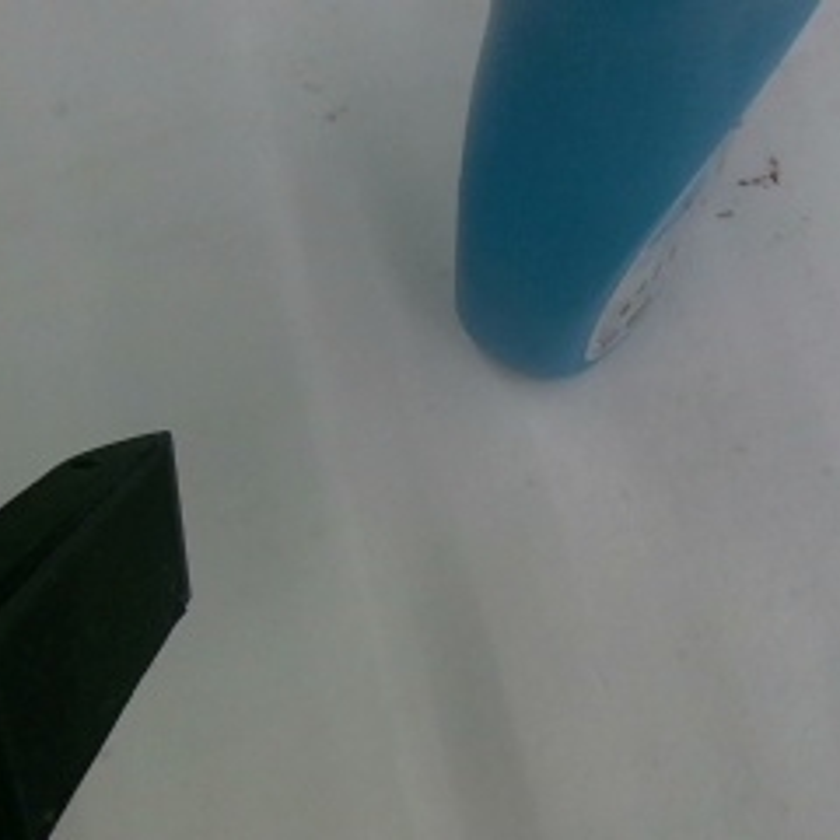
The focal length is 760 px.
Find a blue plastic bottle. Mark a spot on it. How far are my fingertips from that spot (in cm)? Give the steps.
Where the fingertips would meet: at (520, 463), depth ≈ 11.2 cm
Blue plastic bottle: at (617, 82), depth ≈ 11.4 cm
Ahead = object depth - fingertip depth = 11.4 - 11.2 = 0.2 cm
Right of the fingertips ≈ 1.5 cm
Down from the fingertips ≈ -5.7 cm
Total distance = sqrt(ahead^2 + right^2 + down^2) = sqrt(0.2^2 + 1.5^2 + (-5.7)^2) = 5.9 cm
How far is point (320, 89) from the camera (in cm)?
24.1
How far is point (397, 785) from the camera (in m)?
0.189
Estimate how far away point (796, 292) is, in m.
0.221
